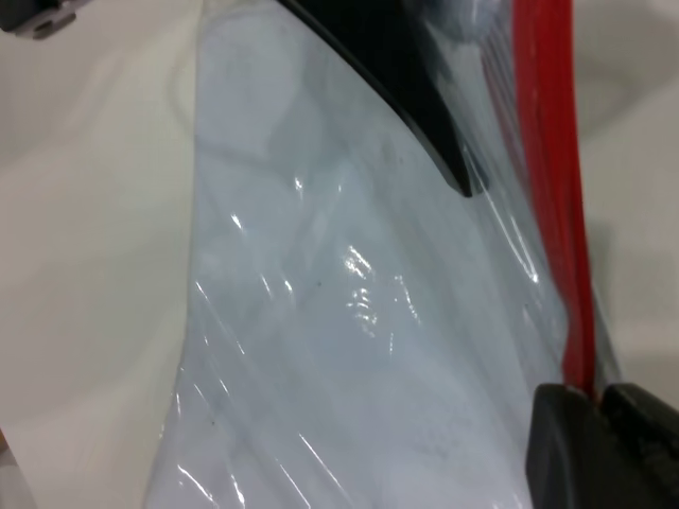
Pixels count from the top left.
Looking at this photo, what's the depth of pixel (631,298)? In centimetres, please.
Roughly 24.2 cm.
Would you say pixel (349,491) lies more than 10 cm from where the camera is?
Yes.
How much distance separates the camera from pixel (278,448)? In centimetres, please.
Roughly 29.4 cm.
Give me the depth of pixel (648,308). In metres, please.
Roughly 0.239 m.
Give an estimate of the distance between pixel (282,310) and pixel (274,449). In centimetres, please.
Roughly 6.5 cm.
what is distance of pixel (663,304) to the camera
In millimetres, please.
Roughly 237 mm.
